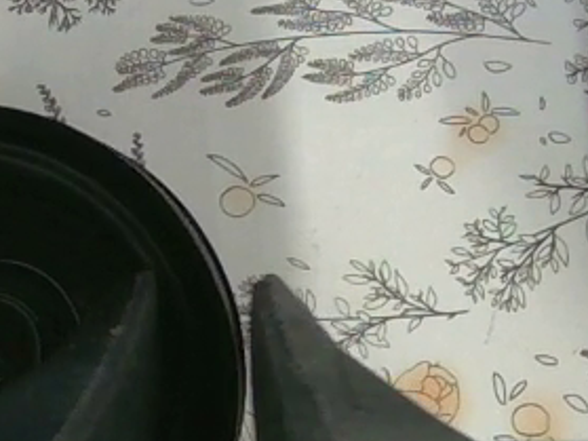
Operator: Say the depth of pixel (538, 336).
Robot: 22.9 centimetres
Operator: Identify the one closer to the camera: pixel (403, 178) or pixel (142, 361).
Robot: pixel (142, 361)
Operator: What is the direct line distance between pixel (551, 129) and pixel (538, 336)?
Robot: 5.2 centimetres
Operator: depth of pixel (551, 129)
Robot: 23.8 centimetres
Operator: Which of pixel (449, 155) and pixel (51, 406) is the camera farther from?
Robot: pixel (449, 155)
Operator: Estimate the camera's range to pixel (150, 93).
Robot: 23.2 centimetres
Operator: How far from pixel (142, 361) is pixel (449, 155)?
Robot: 14.1 centimetres
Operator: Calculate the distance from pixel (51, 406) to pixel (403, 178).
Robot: 15.5 centimetres
